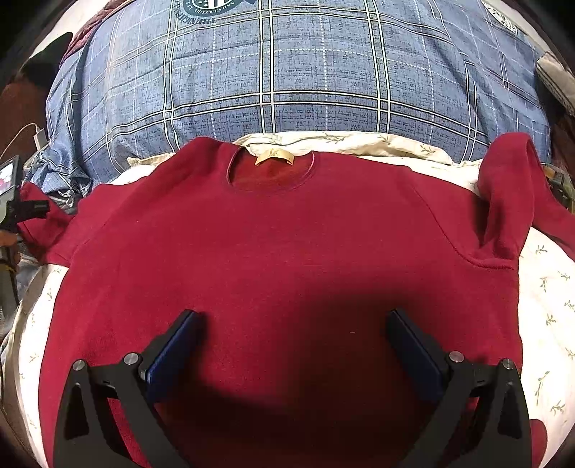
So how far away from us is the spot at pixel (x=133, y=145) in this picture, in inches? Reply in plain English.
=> The spot at pixel (x=133, y=145) appears at a camera distance of 10.7 inches.
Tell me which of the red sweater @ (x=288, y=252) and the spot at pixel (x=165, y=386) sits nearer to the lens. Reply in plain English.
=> The nearer to the camera, of the red sweater @ (x=288, y=252) and the spot at pixel (x=165, y=386), is the spot at pixel (x=165, y=386).
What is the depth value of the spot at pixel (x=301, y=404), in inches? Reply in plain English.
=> Seen from the camera, the spot at pixel (x=301, y=404) lies at a depth of 3.3 inches.
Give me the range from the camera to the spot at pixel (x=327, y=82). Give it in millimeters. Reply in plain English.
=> The spot at pixel (x=327, y=82) appears at a camera distance of 230 millimeters.
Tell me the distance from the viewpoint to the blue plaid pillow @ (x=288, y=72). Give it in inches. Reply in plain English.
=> The distance from the camera to the blue plaid pillow @ (x=288, y=72) is 9.0 inches.
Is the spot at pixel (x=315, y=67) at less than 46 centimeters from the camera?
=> yes
